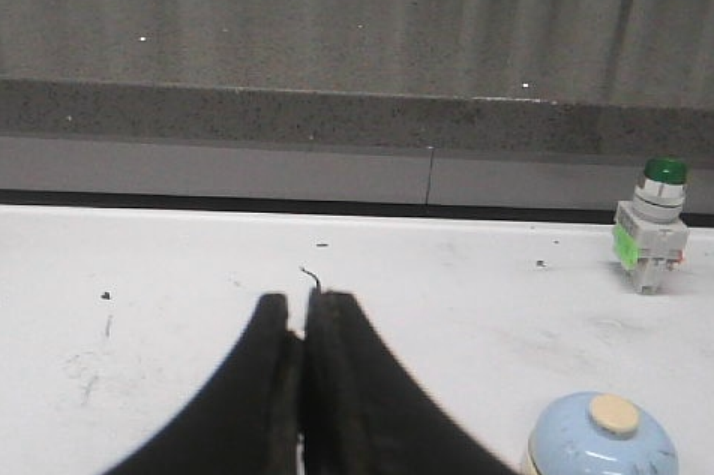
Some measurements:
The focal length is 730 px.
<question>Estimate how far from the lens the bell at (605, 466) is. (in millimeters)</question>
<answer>295 mm.</answer>
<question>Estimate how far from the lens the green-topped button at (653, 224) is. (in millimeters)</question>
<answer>446 mm.</answer>
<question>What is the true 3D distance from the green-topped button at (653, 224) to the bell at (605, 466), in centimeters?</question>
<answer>19.6 cm.</answer>
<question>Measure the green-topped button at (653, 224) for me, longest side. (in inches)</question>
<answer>3.3 in.</answer>
